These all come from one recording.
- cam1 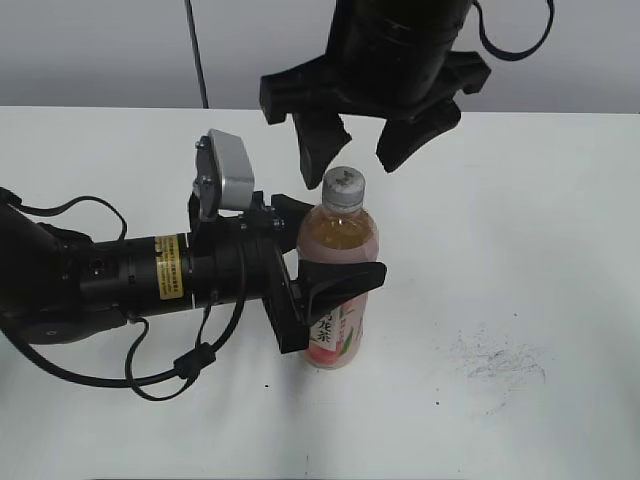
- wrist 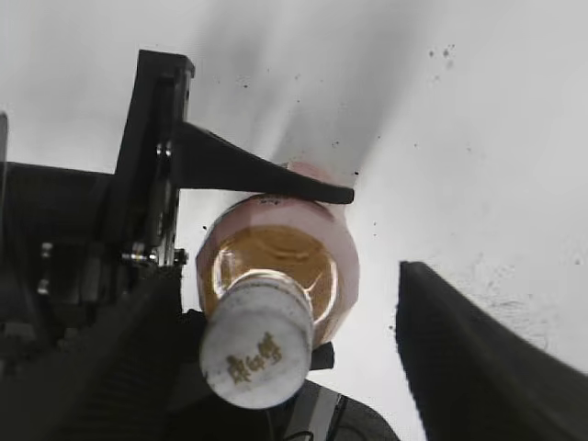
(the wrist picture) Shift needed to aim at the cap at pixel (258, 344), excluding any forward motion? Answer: 0.4in left, then 0.4in down
